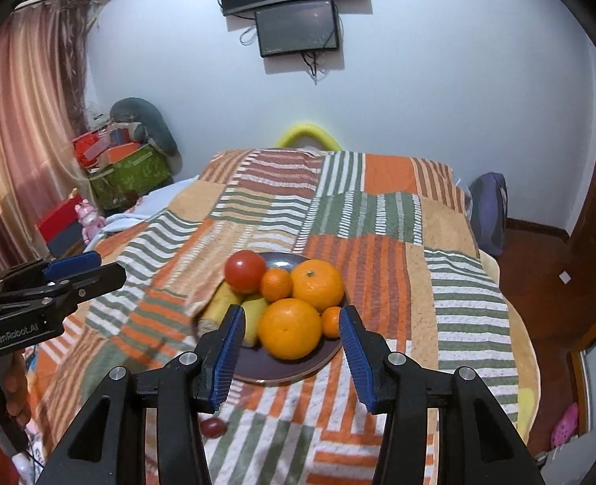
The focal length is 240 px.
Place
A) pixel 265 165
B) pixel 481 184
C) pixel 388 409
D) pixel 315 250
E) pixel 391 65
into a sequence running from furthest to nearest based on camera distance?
pixel 481 184
pixel 391 65
pixel 265 165
pixel 315 250
pixel 388 409

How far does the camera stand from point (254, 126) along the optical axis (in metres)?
1.285

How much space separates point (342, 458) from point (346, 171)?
53.3cm

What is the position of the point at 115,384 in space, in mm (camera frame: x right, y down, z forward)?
(-55, 42, 50)

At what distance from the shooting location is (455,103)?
921 millimetres

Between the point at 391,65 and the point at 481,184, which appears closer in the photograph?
the point at 391,65

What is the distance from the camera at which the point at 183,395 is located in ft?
0.174

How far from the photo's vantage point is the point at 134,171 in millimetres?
1236

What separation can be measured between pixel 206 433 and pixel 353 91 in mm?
1342

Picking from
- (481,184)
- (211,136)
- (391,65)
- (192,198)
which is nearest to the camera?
(192,198)

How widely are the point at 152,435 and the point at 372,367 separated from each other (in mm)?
251

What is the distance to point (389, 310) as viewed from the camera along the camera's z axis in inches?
10.75

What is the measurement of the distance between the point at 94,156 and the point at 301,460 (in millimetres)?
1775

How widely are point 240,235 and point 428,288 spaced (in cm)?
32.0

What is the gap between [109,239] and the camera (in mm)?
416

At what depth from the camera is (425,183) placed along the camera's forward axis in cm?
46.0

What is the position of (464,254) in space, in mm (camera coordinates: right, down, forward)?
(286, 17, 351)

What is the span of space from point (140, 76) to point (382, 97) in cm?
153.6

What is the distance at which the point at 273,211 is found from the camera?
475 mm

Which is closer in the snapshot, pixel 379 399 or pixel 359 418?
pixel 379 399

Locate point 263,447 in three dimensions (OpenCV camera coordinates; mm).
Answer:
(-31, 189, 167)

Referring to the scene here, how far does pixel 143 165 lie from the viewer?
51.20 inches

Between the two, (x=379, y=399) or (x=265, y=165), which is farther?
(x=265, y=165)
